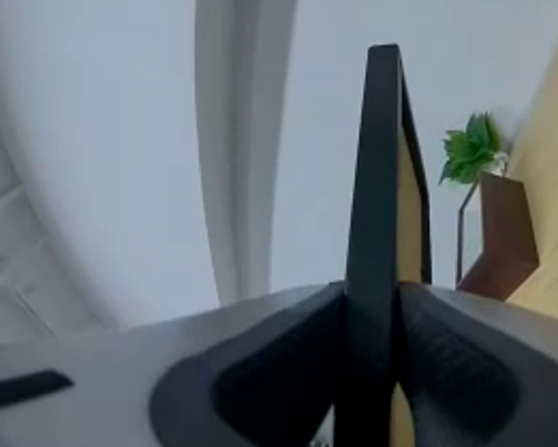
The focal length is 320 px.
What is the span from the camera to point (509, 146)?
62.0 cm

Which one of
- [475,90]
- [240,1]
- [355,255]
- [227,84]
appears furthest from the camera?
[227,84]

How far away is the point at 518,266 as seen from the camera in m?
0.43

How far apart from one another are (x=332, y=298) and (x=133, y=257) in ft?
5.85

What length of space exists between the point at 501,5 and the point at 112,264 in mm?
2221

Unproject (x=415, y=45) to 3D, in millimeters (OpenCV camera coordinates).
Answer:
(285, -377, 574)

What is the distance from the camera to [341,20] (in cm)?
61.5

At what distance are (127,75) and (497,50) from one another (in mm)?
959

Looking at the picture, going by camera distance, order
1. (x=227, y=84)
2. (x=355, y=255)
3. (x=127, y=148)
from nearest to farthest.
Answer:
(x=355, y=255), (x=227, y=84), (x=127, y=148)

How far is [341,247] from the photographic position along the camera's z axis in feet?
3.79

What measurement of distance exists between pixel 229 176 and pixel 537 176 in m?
0.92

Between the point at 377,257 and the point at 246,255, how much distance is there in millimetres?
1391

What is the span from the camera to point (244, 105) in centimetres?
92.0

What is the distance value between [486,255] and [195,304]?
1.50 meters

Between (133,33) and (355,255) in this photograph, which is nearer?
(355,255)

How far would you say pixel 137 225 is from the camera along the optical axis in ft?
4.67

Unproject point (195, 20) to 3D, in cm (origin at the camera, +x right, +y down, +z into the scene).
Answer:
(-20.2, -41.7, 61.5)

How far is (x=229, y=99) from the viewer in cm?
90.3

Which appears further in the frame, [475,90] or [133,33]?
[133,33]

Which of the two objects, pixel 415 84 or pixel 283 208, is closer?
pixel 415 84

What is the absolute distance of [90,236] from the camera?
188.2 centimetres

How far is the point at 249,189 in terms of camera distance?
3.830ft

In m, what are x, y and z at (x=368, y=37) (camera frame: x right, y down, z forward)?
(0.186, -0.409, 0.613)
